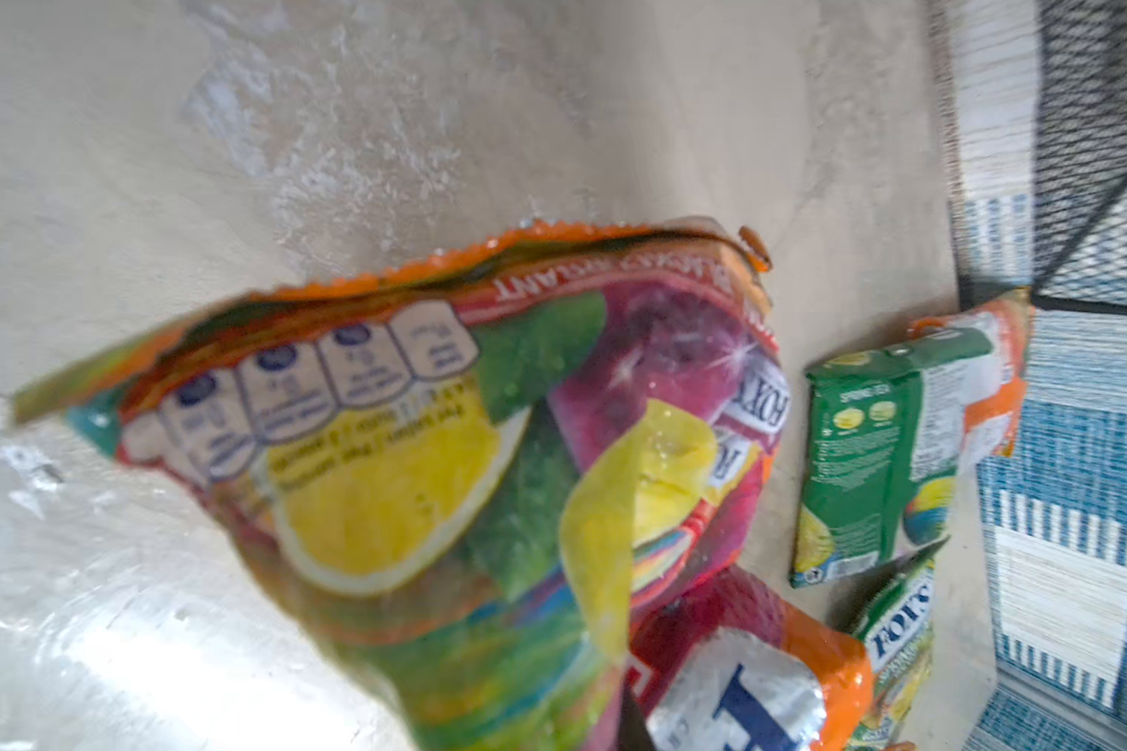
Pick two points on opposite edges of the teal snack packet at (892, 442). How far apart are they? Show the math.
Physical size ≈ 13.9 cm
Opposite edges: (883, 563), (901, 343)
Size in the image = sqrt((901 - 883)^2 + (563 - 343)^2) = 221 px
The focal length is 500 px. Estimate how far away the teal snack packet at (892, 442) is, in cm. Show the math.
Depth = focal length * physical size / size in the image = 500 * 13.9 / 221 = 31.4 cm
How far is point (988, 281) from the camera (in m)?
0.40
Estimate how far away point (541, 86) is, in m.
0.17
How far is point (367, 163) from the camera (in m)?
0.15
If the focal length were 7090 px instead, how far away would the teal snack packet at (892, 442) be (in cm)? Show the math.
Depth = focal length * physical size / size in the image = 7090 * 13.9 / 221 = 445.9 cm
